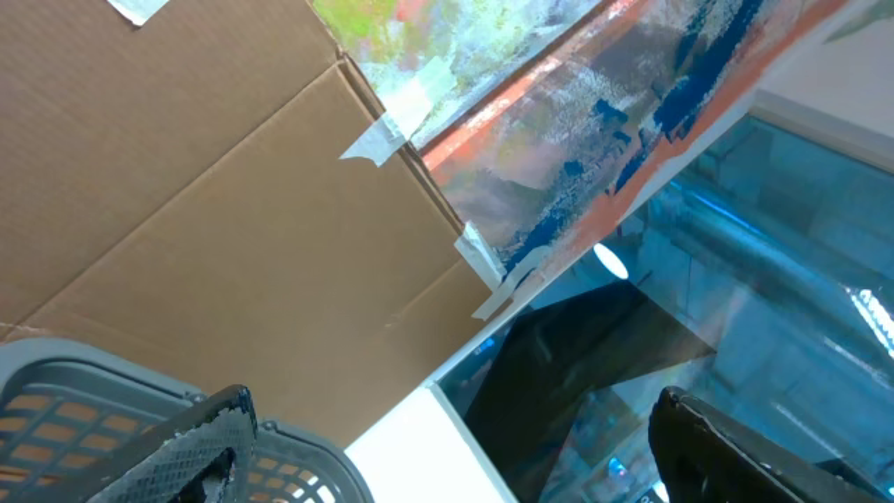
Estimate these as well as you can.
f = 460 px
What's the approach distance from the fingertips to the grey basket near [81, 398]? Round it. Answer: 20 centimeters.
How far do the fingertips need to slide left or right to match up with the grey basket? Round it. Answer: Left by 30 centimeters.
